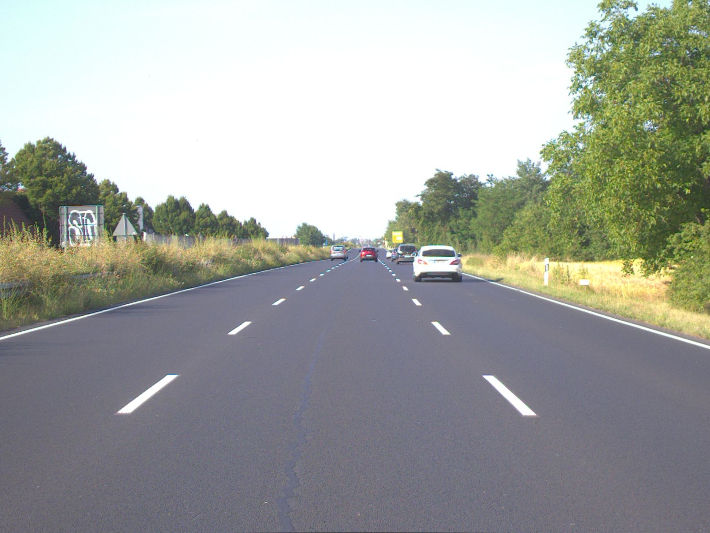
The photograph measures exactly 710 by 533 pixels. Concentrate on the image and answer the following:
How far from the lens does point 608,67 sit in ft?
138

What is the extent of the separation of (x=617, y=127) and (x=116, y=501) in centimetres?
3304

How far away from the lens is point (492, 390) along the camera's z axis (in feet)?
50.3

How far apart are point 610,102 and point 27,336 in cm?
2287

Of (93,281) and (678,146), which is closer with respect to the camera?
(93,281)

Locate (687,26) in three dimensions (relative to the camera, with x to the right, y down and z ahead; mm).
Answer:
(9183, -6560, 41933)

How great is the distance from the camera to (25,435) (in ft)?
38.6

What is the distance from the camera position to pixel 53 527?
802cm

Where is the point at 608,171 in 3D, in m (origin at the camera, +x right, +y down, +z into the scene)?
(6.82, -2.54, 40.95)

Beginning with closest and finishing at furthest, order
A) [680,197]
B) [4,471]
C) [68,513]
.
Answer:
[68,513]
[4,471]
[680,197]

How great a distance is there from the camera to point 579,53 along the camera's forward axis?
43.3m

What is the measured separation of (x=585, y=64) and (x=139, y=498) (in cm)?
3619

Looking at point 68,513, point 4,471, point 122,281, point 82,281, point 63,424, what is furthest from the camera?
point 122,281

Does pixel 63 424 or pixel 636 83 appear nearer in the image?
pixel 63 424

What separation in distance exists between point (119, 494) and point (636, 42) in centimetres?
3542

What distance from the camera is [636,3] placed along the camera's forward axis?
139 feet

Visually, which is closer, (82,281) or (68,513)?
(68,513)

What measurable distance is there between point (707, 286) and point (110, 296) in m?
13.7

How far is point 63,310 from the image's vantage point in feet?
100

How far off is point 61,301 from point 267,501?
889 inches

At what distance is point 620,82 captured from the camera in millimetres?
42441

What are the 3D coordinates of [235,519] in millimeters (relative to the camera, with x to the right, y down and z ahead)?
(-653, 1377, 8330)

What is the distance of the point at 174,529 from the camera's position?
8.01 meters
